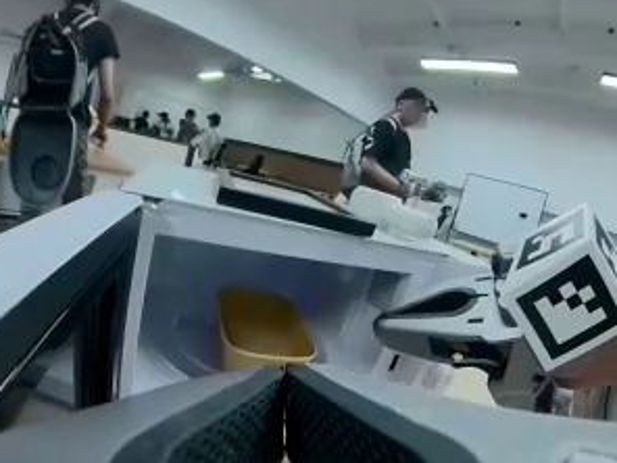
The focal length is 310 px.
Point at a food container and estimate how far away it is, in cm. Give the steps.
Pixel: (263, 328)
Opposite edges: (219, 328), (307, 328)
Apparent size = 307 - 219 = 88 px
True size ≈ 12.7 cm
Distance from the camera = focal length · true size / apparent size = 310 · 12.7 / 88 = 44.7 cm
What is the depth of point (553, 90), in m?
3.613
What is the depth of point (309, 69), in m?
4.032
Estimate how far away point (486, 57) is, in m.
3.829
